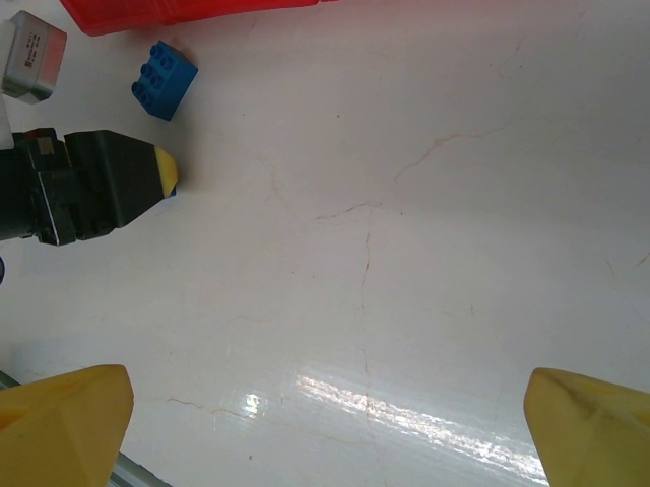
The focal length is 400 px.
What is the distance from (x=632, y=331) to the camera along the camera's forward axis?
0.531ft

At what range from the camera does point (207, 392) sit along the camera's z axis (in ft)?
0.939

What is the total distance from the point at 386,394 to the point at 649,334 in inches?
4.77

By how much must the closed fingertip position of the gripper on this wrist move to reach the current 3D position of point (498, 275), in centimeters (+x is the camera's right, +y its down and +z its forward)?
(8.2, -1.8, 9.5)

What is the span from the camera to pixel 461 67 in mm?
201

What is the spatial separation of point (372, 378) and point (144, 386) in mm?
206

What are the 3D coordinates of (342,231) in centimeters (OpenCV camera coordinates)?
(1.1, -0.7, 23.3)

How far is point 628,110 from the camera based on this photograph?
0.541 ft

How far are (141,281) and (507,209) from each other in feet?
0.921

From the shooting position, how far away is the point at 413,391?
0.683ft

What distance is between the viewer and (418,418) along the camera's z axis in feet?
0.677

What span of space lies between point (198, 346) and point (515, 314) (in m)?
0.215

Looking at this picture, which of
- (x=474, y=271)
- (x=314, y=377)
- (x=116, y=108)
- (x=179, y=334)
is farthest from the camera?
(x=116, y=108)

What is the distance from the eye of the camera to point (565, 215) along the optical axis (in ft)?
0.575

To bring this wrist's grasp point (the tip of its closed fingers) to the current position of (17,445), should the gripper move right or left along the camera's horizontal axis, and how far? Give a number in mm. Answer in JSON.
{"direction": "left", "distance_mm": 49}

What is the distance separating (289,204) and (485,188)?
0.117m

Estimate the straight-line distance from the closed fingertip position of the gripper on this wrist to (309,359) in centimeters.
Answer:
15.3

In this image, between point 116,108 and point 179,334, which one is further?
point 116,108

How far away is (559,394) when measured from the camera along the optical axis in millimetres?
81

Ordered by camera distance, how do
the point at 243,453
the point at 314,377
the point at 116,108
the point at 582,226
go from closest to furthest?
the point at 582,226, the point at 314,377, the point at 243,453, the point at 116,108

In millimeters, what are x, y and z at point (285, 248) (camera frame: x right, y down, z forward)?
(-24, 3, 254)

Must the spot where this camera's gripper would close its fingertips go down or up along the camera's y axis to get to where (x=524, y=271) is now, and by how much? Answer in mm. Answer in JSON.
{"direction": "up", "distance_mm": 21}

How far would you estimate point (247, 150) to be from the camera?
274 millimetres

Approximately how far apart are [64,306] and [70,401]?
38.4cm

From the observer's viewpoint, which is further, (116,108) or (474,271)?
(116,108)

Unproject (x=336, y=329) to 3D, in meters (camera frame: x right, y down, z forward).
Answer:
(0.008, 0.050, 0.233)

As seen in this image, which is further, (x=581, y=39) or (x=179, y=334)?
(x=179, y=334)
